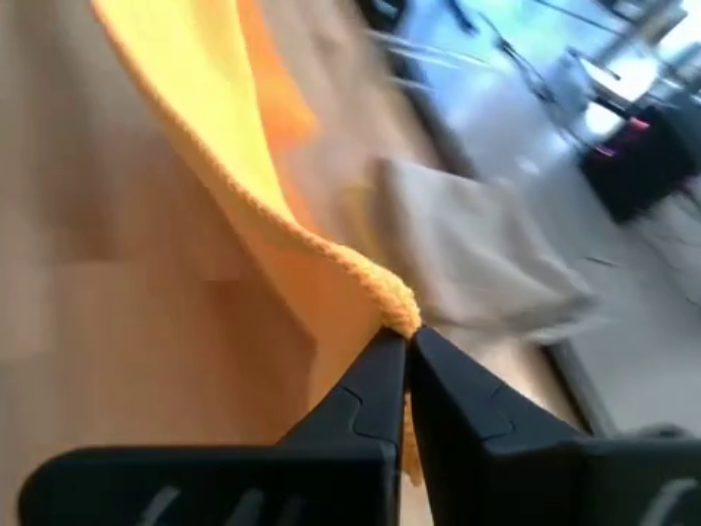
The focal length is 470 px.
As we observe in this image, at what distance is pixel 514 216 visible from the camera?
1.327ft

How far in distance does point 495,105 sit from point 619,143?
2.416 feet

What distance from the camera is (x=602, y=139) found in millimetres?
2714

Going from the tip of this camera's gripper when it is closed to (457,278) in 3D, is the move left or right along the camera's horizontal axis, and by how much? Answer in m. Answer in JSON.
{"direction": "right", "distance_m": 0.064}

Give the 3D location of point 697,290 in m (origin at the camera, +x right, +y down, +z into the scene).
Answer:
(2.046, 0.159, 2.718)

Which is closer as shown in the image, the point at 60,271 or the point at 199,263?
the point at 60,271

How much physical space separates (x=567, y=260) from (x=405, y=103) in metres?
1.951

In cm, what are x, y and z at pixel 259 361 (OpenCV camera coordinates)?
(-5.7, 6.2, 29.9)

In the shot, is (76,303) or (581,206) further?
(581,206)

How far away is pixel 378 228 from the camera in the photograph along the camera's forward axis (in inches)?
15.03

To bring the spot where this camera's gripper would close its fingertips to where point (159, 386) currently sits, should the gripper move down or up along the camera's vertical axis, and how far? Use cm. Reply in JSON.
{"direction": "down", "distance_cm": 4.9}

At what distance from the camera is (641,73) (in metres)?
3.411

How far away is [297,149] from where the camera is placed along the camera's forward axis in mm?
413

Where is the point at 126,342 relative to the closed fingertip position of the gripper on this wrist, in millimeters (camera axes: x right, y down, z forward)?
(-138, 25, 158)

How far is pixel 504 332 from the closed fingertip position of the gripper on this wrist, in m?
0.247

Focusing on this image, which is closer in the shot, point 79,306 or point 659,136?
point 79,306

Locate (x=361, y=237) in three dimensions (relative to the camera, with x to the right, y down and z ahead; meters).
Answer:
(0.009, -0.021, 0.397)

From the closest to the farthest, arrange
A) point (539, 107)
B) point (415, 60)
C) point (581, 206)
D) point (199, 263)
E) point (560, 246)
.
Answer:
point (199, 263) < point (415, 60) < point (560, 246) < point (581, 206) < point (539, 107)

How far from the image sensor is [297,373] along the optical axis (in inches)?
12.10

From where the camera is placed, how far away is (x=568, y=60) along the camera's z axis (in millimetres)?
3593

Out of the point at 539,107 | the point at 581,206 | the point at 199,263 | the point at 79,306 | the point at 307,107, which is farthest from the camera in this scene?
the point at 539,107

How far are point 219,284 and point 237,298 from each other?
0.049 ft

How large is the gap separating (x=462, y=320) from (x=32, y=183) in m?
0.281

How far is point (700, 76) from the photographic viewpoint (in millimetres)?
2706

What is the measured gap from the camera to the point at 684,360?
226.7 centimetres

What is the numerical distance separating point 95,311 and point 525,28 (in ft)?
13.112

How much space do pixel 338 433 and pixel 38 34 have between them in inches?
15.88
